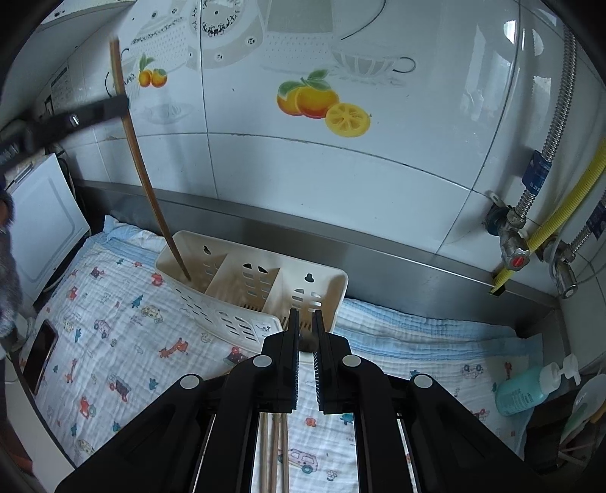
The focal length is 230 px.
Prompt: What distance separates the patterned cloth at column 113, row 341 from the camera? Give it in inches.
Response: 10.8 inches

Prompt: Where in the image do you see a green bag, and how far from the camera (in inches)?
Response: I can't tell, because I don't see any green bag.

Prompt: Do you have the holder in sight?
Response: yes

